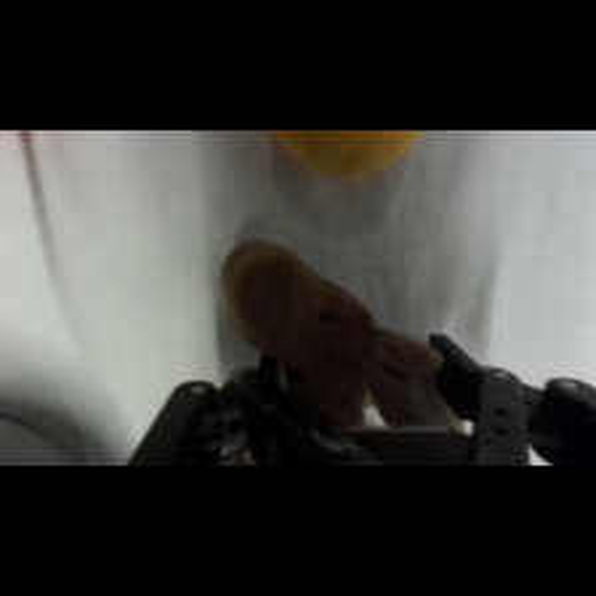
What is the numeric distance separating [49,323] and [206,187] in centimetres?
10.6

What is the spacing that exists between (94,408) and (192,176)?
0.135 m

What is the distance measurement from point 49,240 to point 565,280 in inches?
10.49

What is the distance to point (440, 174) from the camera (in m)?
0.159

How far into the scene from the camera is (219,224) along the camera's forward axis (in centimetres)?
15.8

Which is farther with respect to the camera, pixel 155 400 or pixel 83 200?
pixel 155 400

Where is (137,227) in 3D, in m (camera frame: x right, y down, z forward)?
(-0.078, -0.036, 0.155)

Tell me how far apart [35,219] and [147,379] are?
0.308 feet

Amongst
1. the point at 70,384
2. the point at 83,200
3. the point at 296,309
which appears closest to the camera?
the point at 296,309

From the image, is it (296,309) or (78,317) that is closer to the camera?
(296,309)

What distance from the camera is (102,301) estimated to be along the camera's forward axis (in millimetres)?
162

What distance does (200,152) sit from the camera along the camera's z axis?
150mm

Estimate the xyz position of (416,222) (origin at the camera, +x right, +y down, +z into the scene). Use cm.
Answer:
(5.9, -4.1, 16.3)

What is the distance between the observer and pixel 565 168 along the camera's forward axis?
0.531 ft

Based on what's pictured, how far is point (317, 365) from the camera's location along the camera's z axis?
123mm

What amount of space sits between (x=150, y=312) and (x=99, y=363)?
1.56 inches

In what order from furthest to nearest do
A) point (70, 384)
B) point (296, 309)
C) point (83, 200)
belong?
point (70, 384) > point (83, 200) > point (296, 309)

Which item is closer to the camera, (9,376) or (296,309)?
(296,309)

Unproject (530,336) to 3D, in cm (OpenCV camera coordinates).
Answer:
(13.1, 2.0, 18.2)

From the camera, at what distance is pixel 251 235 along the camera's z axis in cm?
16.0

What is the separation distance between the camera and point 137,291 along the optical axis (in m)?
0.162

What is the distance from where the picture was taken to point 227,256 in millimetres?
161

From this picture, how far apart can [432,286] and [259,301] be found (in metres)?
0.099
